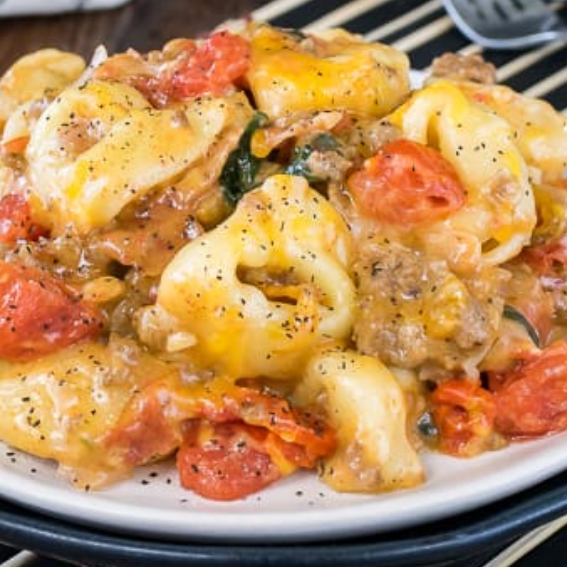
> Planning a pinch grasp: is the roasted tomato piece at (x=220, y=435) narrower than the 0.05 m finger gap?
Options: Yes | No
Yes
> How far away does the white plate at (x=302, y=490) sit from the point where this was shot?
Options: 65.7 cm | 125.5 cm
65.7 cm
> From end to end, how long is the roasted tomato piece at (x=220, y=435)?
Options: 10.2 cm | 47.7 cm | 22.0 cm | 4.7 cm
4.7 cm
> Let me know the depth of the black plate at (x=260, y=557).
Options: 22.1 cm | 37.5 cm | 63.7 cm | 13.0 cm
63.7 cm
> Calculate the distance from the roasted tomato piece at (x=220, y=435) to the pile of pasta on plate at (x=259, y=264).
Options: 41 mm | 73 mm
41 mm
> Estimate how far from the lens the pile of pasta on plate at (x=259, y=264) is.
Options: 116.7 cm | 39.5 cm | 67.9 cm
67.9 cm
